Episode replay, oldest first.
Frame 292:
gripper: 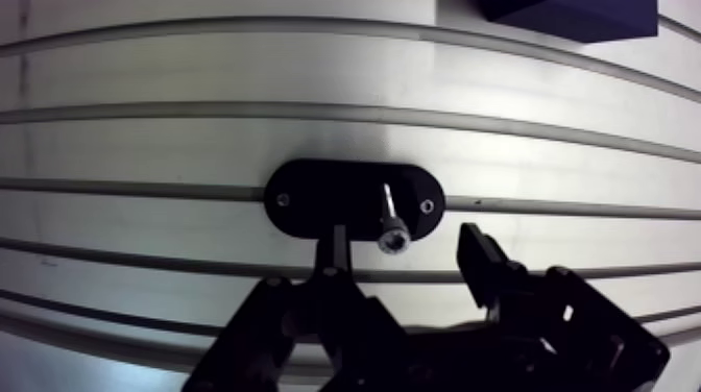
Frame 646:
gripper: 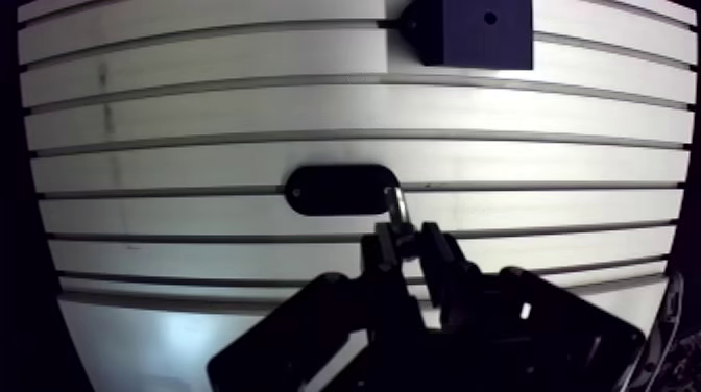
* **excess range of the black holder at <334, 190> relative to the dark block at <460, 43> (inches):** 3.7
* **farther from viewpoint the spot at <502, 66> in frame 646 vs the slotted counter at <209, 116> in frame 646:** slotted counter at <209, 116> in frame 646
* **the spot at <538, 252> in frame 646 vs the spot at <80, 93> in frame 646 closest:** spot at <80, 93> in frame 646
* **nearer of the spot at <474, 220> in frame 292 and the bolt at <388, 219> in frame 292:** bolt at <388, 219> in frame 292
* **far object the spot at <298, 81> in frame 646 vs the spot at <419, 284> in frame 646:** spot at <419, 284> in frame 646
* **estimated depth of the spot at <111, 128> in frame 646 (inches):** 13.8
